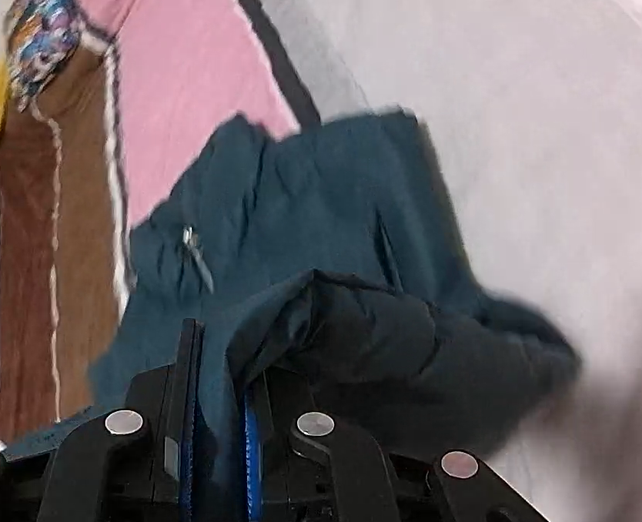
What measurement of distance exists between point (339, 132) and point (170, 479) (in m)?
0.36

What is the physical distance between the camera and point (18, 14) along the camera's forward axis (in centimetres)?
99.1

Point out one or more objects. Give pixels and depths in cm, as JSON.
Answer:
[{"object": "white blanket", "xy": [531, 98], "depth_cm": 30.8}]

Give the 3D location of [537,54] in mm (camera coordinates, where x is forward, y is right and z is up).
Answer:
(308, 173, 148)

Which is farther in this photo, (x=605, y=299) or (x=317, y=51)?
(x=317, y=51)

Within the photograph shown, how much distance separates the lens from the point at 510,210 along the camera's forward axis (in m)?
0.31

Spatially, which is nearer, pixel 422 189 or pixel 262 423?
pixel 262 423

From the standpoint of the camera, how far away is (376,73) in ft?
1.34

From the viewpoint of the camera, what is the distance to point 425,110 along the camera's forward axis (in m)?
0.37

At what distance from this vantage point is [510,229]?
307mm

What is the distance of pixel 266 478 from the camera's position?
0.243 feet

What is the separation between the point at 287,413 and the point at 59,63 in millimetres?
1228

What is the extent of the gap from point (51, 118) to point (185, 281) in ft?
3.00

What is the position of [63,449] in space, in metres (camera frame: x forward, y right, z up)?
(0.066, -0.041, -0.033)

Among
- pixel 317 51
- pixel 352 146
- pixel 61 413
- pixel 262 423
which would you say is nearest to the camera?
pixel 262 423

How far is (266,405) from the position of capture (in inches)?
3.58

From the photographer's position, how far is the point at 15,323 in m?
0.96

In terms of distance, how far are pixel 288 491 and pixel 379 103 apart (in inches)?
14.92
